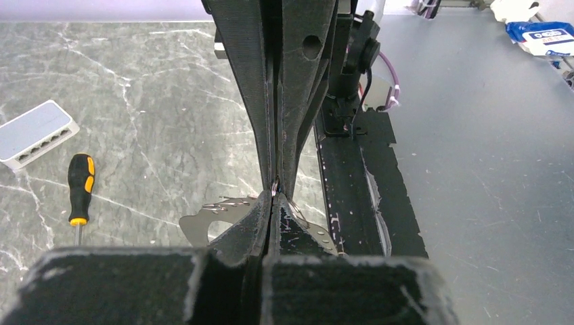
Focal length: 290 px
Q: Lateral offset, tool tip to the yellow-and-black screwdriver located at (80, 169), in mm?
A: 268 mm to the left
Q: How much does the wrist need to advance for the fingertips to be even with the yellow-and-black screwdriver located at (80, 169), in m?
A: 0.154 m
